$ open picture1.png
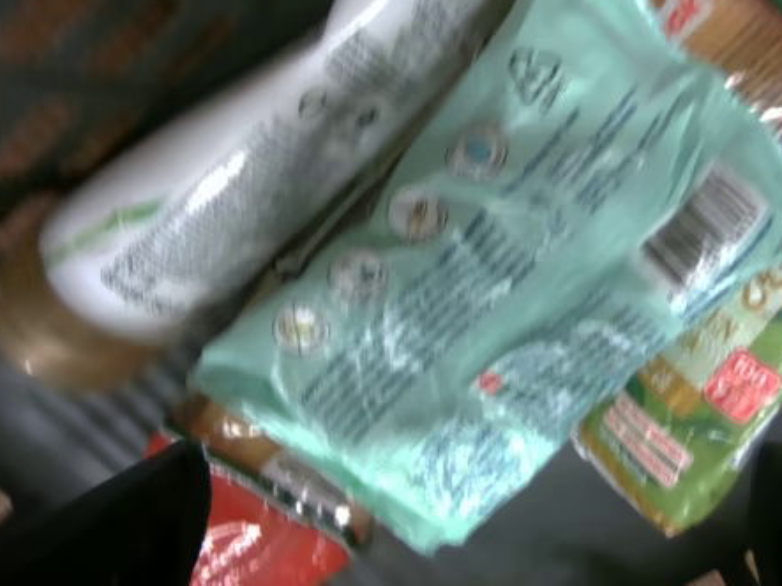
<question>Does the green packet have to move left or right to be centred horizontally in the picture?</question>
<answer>left</answer>
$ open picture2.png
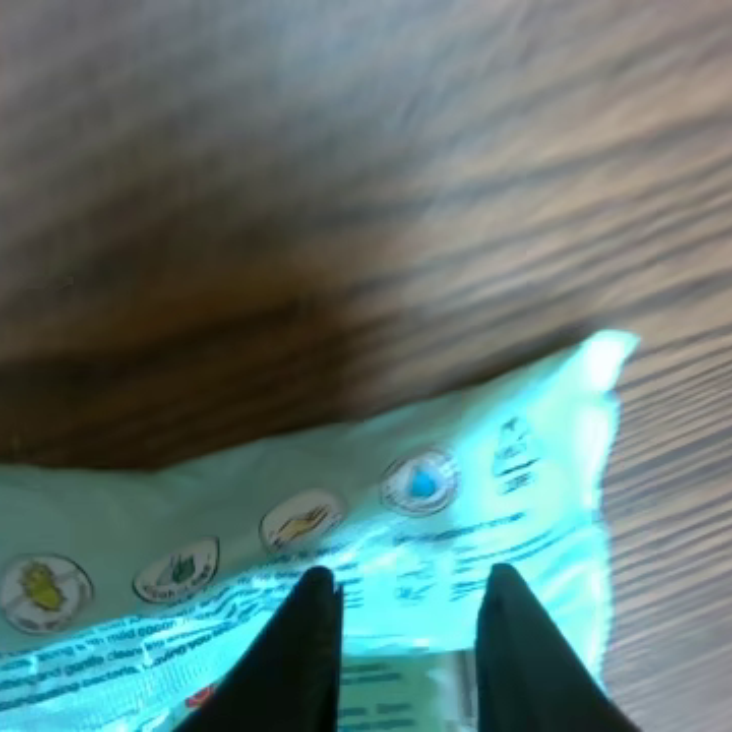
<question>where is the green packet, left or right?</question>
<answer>left</answer>
